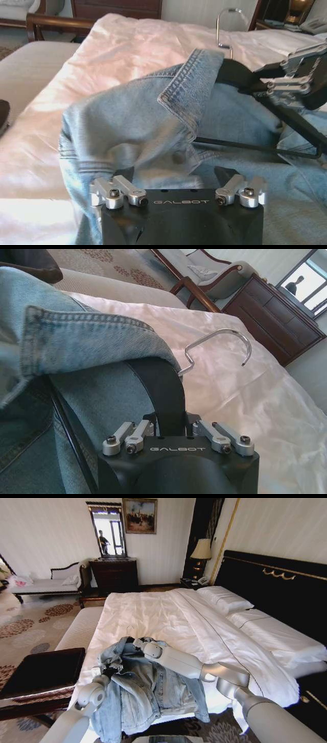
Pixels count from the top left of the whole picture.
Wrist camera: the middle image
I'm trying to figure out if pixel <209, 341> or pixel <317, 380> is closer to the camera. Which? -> pixel <209, 341>
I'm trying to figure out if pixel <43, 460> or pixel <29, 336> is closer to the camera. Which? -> pixel <29, 336>
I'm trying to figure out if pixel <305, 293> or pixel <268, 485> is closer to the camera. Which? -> pixel <268, 485>
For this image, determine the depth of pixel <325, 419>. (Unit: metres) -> 1.148
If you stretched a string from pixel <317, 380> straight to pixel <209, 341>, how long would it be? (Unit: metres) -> 2.807
